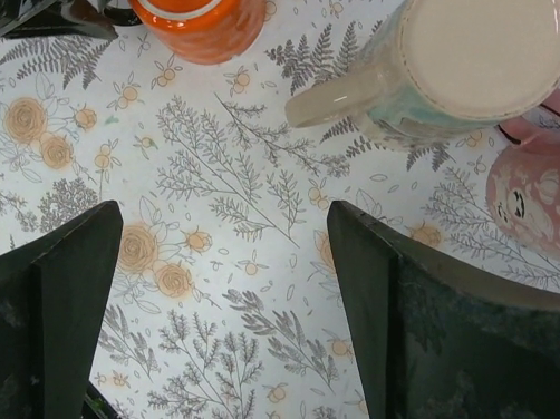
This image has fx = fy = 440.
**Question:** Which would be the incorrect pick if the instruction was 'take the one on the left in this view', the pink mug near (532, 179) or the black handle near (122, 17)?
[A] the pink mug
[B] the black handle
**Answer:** A

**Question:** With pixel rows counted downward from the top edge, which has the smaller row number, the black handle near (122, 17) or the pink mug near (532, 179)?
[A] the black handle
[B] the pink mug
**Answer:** A

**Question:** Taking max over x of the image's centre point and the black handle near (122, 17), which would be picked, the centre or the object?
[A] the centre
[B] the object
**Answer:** A

